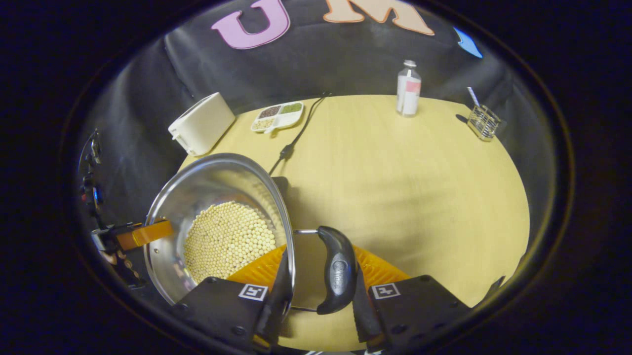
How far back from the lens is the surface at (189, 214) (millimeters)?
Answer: 205 mm
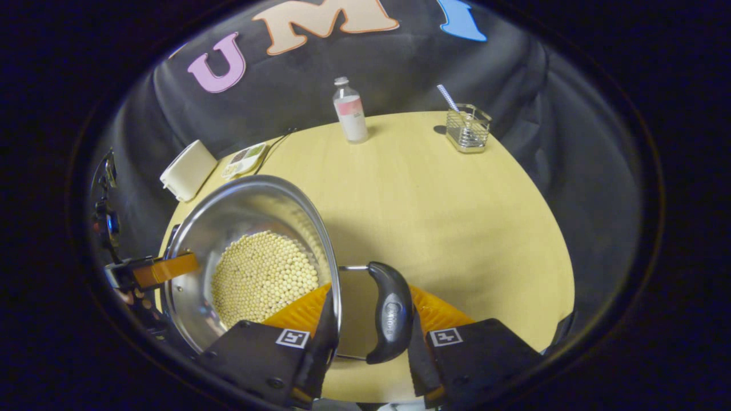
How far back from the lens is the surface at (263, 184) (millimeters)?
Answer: 170 mm
